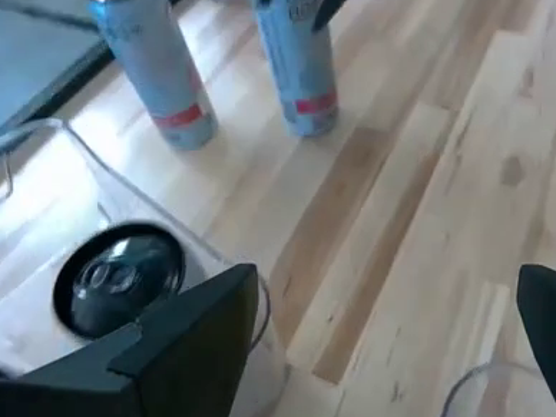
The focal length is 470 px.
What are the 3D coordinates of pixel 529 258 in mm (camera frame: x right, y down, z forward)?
(191, 39, 329)

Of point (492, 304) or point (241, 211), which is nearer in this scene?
point (492, 304)

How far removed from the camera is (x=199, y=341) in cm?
7.8

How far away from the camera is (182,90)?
0.426 metres

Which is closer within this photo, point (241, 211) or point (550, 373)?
point (550, 373)

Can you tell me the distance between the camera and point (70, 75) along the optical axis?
566 mm

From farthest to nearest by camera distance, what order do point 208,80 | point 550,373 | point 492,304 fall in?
point 208,80, point 492,304, point 550,373

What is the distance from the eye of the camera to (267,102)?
0.496 meters

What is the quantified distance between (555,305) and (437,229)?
288 millimetres

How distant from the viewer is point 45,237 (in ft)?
1.469

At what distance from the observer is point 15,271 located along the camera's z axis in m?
0.431

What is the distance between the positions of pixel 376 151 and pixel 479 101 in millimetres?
121

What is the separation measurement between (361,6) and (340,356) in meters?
0.438

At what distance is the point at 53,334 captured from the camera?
0.385 m

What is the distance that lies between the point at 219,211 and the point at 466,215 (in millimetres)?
212

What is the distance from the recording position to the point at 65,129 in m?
0.533

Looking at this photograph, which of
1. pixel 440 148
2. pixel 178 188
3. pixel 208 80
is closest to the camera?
pixel 440 148

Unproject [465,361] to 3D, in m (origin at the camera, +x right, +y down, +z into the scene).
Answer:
(0.126, 0.104, 0.298)

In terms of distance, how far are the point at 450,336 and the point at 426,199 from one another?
120mm

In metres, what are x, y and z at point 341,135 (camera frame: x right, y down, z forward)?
(0.062, -0.071, 0.445)

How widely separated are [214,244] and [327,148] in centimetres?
13.7

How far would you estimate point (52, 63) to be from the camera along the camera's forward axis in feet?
7.811

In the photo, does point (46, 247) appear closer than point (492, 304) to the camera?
No
